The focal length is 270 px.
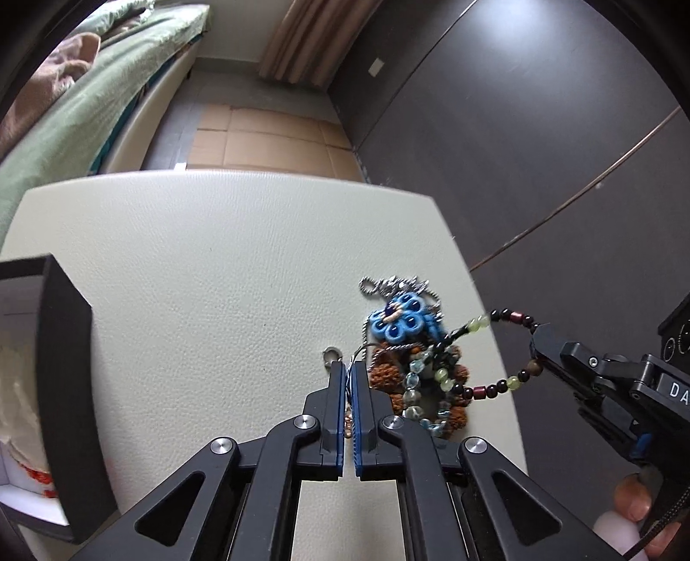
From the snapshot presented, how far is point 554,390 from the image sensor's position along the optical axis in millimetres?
398

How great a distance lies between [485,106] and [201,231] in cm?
73.7

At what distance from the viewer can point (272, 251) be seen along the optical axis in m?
0.173

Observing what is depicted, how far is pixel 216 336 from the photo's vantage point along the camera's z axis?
13.2 centimetres

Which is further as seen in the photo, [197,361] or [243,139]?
[243,139]

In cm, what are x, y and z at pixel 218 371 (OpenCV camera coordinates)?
(-6.7, 4.7, 12.4)

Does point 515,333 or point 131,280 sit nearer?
point 131,280

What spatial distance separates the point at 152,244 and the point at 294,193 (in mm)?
116

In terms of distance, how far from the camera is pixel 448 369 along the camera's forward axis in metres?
0.169

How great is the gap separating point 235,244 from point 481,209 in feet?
1.990

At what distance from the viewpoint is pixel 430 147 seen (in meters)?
0.718

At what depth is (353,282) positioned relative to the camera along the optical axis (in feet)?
0.626

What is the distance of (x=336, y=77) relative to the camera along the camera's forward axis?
48.58 inches

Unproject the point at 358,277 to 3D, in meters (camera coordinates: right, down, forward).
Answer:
(0.010, -0.002, 0.195)

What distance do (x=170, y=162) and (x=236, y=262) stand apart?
2.607 feet

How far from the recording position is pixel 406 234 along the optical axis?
9.55 inches

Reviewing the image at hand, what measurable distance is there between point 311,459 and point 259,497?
23 mm

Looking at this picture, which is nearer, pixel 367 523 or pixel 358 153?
pixel 367 523

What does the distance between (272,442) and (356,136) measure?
1.226 metres

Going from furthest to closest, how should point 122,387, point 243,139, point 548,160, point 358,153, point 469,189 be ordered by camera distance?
point 358,153, point 243,139, point 469,189, point 548,160, point 122,387

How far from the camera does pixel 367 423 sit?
0.075 m

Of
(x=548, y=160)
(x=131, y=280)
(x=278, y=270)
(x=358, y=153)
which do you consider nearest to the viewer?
(x=131, y=280)

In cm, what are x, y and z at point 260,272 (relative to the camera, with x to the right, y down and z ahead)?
(-5.3, -0.5, 16.2)
